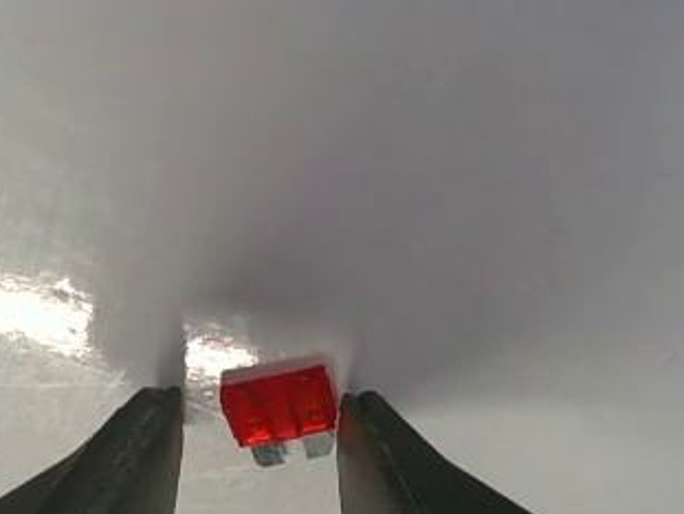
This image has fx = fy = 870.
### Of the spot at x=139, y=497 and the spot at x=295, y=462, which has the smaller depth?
the spot at x=139, y=497

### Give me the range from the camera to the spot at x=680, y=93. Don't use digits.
five inches

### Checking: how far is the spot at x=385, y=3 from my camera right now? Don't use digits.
five inches

